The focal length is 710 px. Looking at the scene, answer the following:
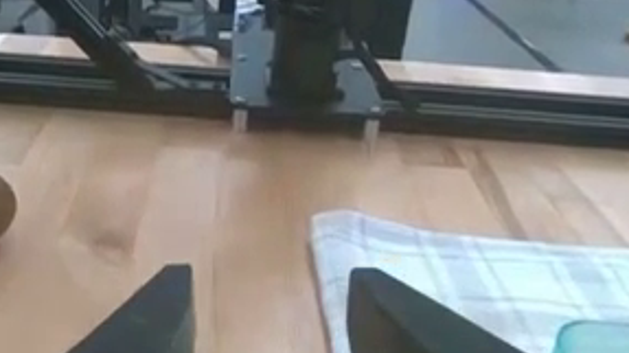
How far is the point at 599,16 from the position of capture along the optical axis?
13.684 feet

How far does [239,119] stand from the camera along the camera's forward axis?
1.874ft

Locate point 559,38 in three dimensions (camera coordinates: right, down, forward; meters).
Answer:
(1.167, -0.672, 3.712)

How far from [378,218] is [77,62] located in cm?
30.1

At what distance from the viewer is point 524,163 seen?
588 millimetres

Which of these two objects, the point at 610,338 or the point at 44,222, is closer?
the point at 610,338

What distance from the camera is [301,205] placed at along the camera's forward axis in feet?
1.59

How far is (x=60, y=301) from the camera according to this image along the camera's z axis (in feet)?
1.17

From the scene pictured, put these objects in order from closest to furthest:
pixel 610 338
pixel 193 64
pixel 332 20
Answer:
pixel 610 338 → pixel 332 20 → pixel 193 64

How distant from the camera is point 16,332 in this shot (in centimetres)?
33.0

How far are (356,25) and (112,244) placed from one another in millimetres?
278

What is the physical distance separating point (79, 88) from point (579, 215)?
15.28 inches

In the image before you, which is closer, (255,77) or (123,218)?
(123,218)

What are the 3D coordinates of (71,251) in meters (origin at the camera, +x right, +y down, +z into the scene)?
(-0.142, 0.043, 0.398)

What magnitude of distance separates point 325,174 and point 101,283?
0.20 meters

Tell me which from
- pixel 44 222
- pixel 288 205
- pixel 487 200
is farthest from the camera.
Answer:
pixel 487 200

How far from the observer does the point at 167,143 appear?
21.20 inches

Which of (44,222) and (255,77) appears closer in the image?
(44,222)

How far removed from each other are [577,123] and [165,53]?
37.5 cm

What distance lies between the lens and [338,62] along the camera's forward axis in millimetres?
595

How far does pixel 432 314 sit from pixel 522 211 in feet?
1.45

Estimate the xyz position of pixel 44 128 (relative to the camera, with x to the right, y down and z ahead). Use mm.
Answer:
(-212, -38, 533)

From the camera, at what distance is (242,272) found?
1.328ft
